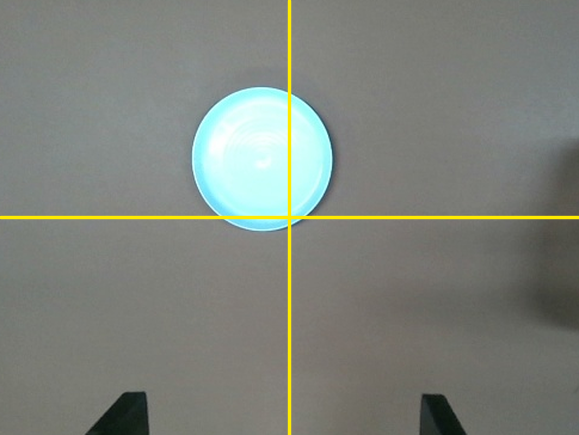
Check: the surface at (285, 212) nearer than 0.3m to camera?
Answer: No.
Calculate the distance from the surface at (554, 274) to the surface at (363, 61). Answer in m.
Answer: 0.381m.
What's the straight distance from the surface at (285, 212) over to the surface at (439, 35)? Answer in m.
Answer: 0.300m.
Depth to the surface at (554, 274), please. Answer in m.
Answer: 0.601m.
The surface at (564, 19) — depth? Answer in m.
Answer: 0.572m.
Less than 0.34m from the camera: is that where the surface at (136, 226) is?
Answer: No.
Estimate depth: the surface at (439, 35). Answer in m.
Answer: 0.591m.
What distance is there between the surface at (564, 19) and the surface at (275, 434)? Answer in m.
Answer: 0.683m.
